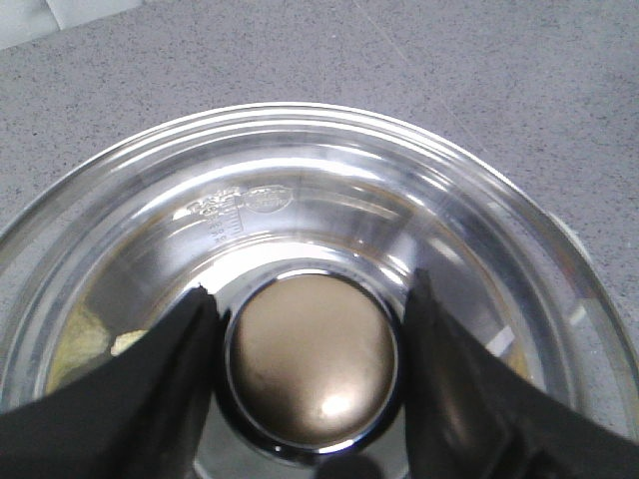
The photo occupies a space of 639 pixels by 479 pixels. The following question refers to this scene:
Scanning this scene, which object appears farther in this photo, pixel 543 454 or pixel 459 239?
pixel 459 239

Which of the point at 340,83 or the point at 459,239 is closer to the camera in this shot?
the point at 459,239

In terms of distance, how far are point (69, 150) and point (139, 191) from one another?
11.32 inches

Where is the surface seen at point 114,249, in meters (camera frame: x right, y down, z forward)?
(-0.069, 0.011, 0.165)

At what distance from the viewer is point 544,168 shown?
0.41 m

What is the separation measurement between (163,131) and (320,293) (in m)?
0.09

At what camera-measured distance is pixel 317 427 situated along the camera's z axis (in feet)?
0.34

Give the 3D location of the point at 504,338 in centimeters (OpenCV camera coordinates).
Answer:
(6.2, 4.1, 16.6)

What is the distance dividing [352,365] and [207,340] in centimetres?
3.2

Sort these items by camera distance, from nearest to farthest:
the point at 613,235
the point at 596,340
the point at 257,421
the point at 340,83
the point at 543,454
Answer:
the point at 543,454 < the point at 257,421 < the point at 596,340 < the point at 613,235 < the point at 340,83

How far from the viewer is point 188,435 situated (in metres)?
0.10

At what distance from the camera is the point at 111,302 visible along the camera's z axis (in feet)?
0.55

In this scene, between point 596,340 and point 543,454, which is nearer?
point 543,454

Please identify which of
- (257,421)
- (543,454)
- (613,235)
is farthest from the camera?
(613,235)

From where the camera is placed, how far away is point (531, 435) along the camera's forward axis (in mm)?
67

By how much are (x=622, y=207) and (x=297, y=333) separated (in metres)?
0.38

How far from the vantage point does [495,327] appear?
0.553 ft

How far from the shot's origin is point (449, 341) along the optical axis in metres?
0.09

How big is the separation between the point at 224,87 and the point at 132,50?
0.10m

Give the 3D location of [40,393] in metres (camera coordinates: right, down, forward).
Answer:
(-0.086, 0.054, 0.151)

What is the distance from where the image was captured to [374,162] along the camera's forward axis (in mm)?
178

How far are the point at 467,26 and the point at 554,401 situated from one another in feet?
1.60

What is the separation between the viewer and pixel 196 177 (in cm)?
17.3
